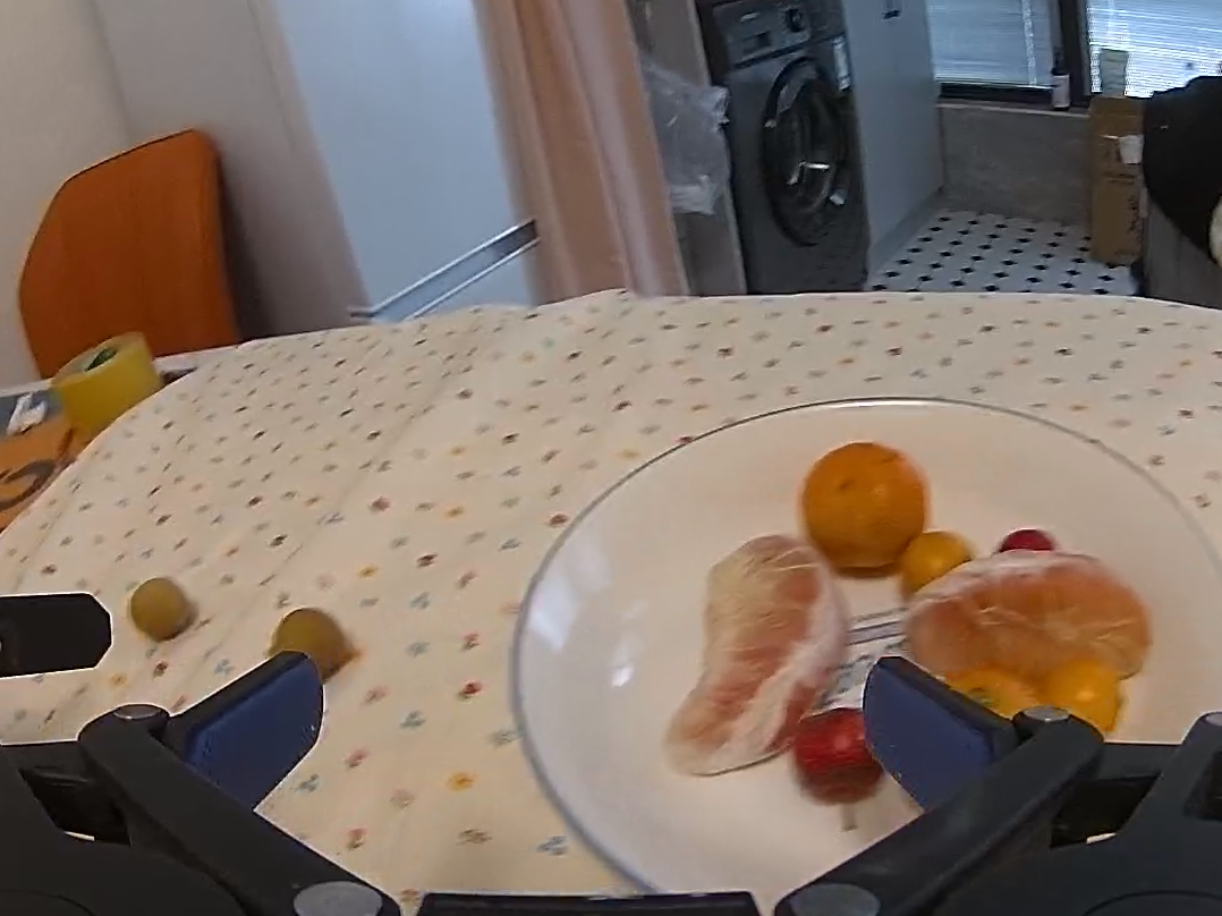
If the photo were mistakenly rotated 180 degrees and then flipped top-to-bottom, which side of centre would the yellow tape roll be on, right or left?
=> Right.
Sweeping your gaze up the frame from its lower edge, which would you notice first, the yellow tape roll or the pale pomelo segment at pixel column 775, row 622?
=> The pale pomelo segment.
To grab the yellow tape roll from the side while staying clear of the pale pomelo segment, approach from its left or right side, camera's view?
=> Left.
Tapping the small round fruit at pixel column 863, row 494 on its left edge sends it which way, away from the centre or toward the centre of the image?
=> Away from the centre.
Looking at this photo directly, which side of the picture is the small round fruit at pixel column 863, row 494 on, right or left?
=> Right.
